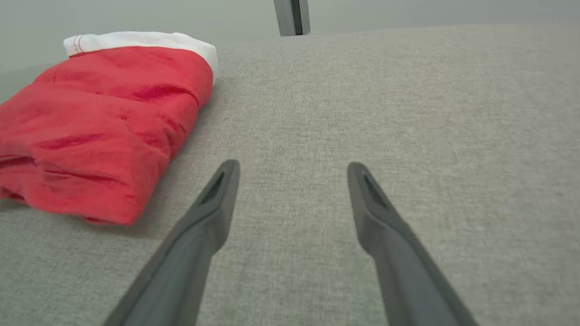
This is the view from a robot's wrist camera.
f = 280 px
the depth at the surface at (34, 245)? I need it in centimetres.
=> 15.7 centimetres, roughly.
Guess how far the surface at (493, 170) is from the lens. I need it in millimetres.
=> Roughly 142 millimetres from the viewpoint.
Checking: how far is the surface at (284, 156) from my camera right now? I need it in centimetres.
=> The camera is 17.3 centimetres from the surface at (284, 156).
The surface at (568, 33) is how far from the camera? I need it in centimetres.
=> 23.8 centimetres.
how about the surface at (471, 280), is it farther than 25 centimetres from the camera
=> No.
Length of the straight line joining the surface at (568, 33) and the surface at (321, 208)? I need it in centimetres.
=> Close to 30.1 centimetres.
